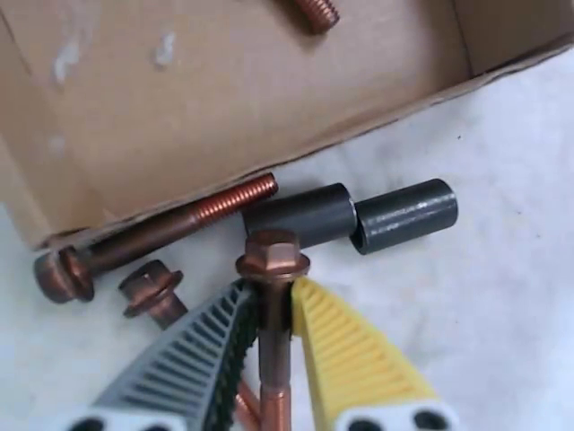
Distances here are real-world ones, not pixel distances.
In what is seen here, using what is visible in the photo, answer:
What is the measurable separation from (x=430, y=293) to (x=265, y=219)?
7.6cm

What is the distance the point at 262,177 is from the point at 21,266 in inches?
3.35

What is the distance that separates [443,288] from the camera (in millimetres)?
165

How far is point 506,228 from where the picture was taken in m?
0.17

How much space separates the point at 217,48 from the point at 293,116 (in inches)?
1.43

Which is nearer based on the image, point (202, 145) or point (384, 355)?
point (384, 355)

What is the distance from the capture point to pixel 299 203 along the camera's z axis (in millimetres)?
143

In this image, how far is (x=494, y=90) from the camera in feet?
0.55

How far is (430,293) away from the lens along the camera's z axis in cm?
16.4

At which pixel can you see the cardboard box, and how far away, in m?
[225,90], 0.148 m

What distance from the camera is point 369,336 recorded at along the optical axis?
3.86 inches

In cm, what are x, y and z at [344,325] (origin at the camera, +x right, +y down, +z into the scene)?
(1.4, 2.7, 10.2)

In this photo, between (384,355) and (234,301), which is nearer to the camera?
(384,355)

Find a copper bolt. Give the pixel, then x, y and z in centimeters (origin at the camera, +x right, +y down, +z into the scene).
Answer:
(273,260), at (-0.4, 1.2, 11.5)

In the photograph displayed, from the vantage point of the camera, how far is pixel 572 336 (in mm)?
173

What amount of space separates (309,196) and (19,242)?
0.324ft

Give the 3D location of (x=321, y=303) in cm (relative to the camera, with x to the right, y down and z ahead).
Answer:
(0.9, 2.4, 11.2)

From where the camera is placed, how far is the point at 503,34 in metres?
0.14

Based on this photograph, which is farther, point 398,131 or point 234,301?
point 398,131
